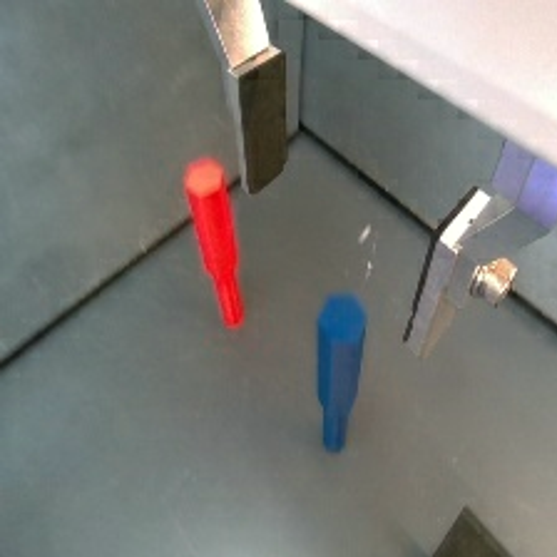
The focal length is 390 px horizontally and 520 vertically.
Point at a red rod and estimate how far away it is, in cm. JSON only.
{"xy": [215, 242], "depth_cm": 23.6}
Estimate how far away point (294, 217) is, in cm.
34.8
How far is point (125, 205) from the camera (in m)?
0.31
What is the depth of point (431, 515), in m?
0.23
